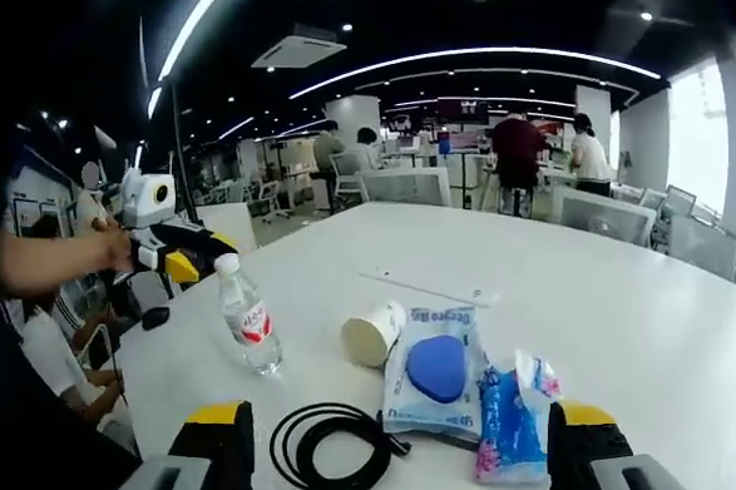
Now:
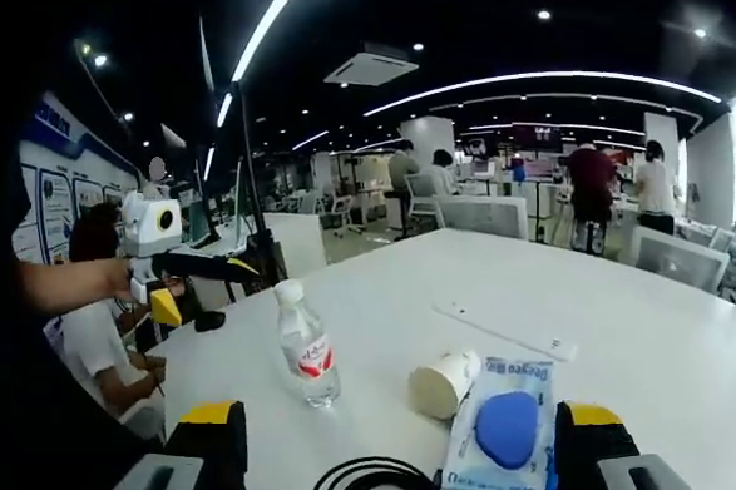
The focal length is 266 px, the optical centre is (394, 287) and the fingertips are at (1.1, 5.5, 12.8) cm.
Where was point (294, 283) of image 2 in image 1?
[230, 255]
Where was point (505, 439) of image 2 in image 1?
[437, 377]
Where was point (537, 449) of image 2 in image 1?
[468, 383]
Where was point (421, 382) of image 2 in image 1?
[352, 334]
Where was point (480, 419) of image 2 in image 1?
[411, 361]
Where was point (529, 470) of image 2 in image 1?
[464, 401]
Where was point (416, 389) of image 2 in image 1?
[349, 341]
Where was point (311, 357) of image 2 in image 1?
[252, 323]
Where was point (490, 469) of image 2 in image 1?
[427, 404]
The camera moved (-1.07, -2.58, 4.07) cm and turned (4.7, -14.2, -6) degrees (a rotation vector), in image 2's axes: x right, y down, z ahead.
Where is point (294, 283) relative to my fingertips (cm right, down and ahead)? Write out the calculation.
Same point in image 1: (230, 255)
Lens distortion: too large to triangulate
Depth by eye: about 27.4 cm
Right of the camera: about -10.9 cm
Down from the camera: about -0.5 cm
From the fingertips = (right, down, depth) - fingertips = (-10.9, -0.5, 27.4) - (1.1, 5.5, 12.8) = (-12.0, -6.0, 14.6) cm
Between the fingers? no
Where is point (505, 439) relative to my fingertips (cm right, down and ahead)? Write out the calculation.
Same point in image 1: (437, 377)
Lens distortion: too large to triangulate
Depth by eye: about 24.1 cm
Right of the camera: about 12.3 cm
Down from the camera: about 16.8 cm
From the fingertips = (right, down, depth) - fingertips = (12.3, 16.8, 24.1) - (1.1, 5.5, 12.8) = (11.2, 11.3, 11.3) cm
Between the fingers? no
